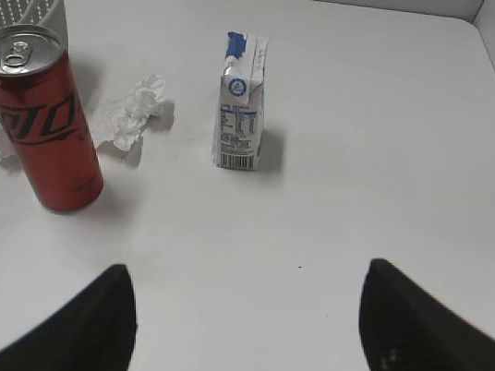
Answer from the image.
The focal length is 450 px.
What would a ruler say the red can located at column 23, row 60 is, lengthwise?
A. 14.2 centimeters B. 30.0 centimeters C. 63.6 centimeters
A. 14.2 centimeters

